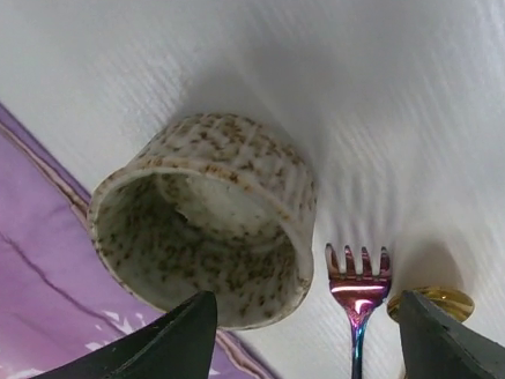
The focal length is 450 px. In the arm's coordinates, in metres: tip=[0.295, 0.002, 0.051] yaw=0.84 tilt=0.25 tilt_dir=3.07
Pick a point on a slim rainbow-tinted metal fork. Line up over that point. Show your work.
Slim rainbow-tinted metal fork: pixel (359, 292)
Where the gripper would land: (306, 297)
Offset right in the picture ≈ 0.017 m
Offset up in the picture ≈ -0.031 m
Picture right, in the arm's axes = (cos(yaw), sin(yaw)) = (cos(0.84), sin(0.84)) = (0.667, 0.745)
Picture up, in the arm's axes = (-sin(yaw), cos(yaw)) = (-0.745, 0.667)
Move = offset right · picture right + offset up · picture up = 0.017 · (0.667, 0.745) + (-0.031) · (-0.745, 0.667) = (0.034, -0.008) m
Target = tip + move = (0.295, 0.002) + (0.034, -0.008) = (0.329, -0.006) m
Distance to move = √(0.034² + (-0.008)²) = 0.035 m
Lined up before moving (within 0.02 m)? 0.035 ≥ 0.02, so no
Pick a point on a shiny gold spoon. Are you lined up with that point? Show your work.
Shiny gold spoon: pixel (454, 302)
Where the gripper would land: (306, 297)
Offset right in the picture ≈ 0.054 m
Offset up in the picture ≈ -0.018 m
Picture right, in the arm's axes = (cos(yaw), sin(yaw)) = (cos(0.84), sin(0.84)) = (0.667, 0.745)
Picture up, in the arm's axes = (-sin(yaw), cos(yaw)) = (-0.745, 0.667)
Move = offset right · picture right + offset up · picture up = 0.054 · (0.667, 0.745) + (-0.018) · (-0.745, 0.667) = (0.049, 0.028) m
Target = tip + move = (0.295, 0.002) + (0.049, 0.028) = (0.344, 0.030) m
Distance to move = √(0.049² + 0.028²) = 0.056 m
Lined up (within 0.02 m)? 0.056 ≥ 0.02, so no
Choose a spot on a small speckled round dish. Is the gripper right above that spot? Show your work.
Small speckled round dish: pixel (208, 209)
Where the gripper would land: (306, 297)
Offset right in the picture ≈ -0.044 m
Offset up in the picture ≈ 0.007 m
Picture right, in the arm's axes = (cos(yaw), sin(yaw)) = (cos(0.84), sin(0.84)) = (0.667, 0.745)
Picture up, in the arm's axes = (-sin(yaw), cos(yaw)) = (-0.745, 0.667)
Move = offset right · picture right + offset up · picture up = -0.044 · (0.667, 0.745) + 0.007 · (-0.745, 0.667) = (-0.035, -0.028) m
Target = tip + move = (0.295, 0.002) + (-0.035, -0.028) = (0.260, -0.026) m
Distance to move = √((-0.035)² + (-0.028)²) = 0.045 m
Lined up (within 0.02 m)? 0.045 ≥ 0.02, so no
